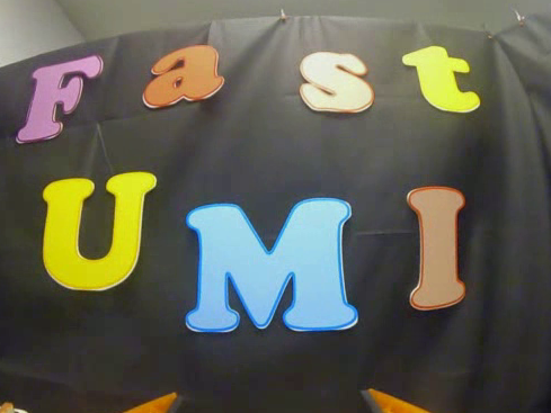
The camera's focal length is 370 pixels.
From where the picture was taken, the spot at pixel x=249, y=385 is about 62.8cm away.
From the lens, the spot at pixel x=480, y=278 is about 71.5cm away.
The estimated depth of the spot at pixel x=91, y=278 from the camera is 68.2cm.
Straight-line distance, the spot at pixel x=480, y=278 to the spot at pixel x=451, y=136: 38.6cm.
The spot at pixel x=37, y=397 sits 59.8cm from the camera.
Taking depth into account, the spot at pixel x=249, y=385 and the spot at pixel x=91, y=278 are 40.5cm apart.
The spot at pixel x=451, y=136 has a depth from the camera of 80.7cm.
